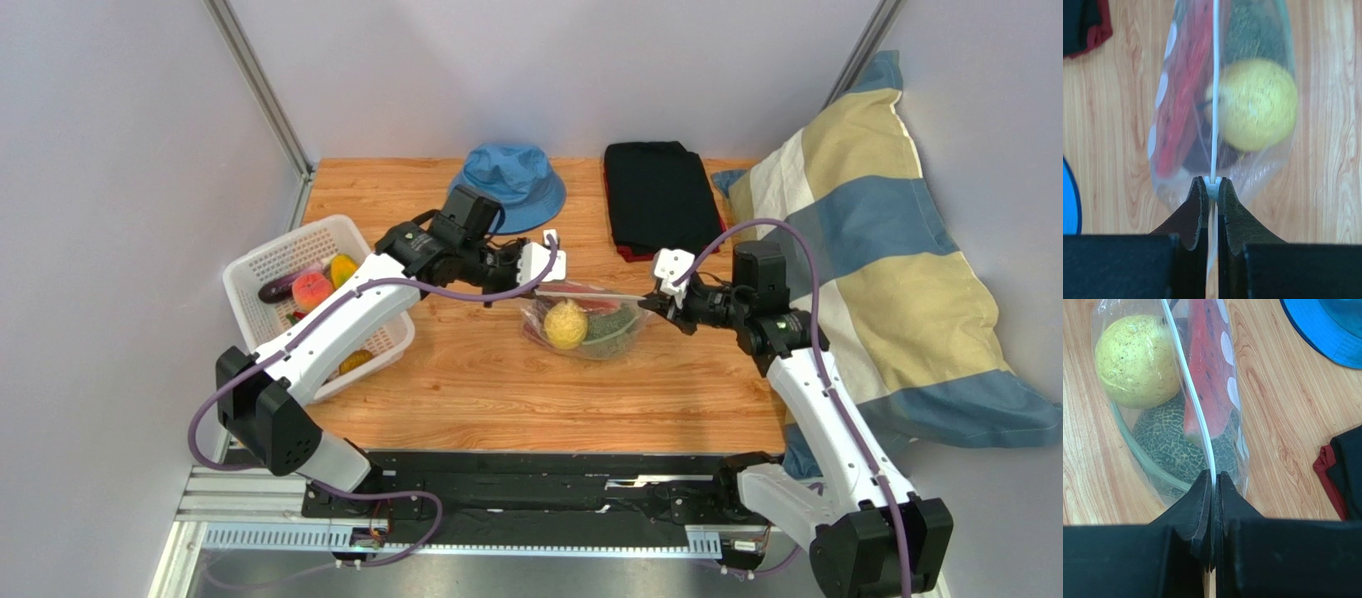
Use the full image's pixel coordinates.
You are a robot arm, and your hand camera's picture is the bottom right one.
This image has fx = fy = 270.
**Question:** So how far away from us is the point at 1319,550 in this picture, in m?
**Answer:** Somewhere near 0.032 m.

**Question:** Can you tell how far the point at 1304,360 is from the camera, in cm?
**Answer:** The point at 1304,360 sits about 44.7 cm away.

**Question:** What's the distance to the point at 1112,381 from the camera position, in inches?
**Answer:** 7.9 in from the camera.

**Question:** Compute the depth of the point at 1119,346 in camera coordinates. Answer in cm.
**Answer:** 19.1 cm.

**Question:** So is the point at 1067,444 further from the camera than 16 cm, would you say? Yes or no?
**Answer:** Yes

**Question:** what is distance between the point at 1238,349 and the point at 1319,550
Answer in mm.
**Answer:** 423 mm or so.

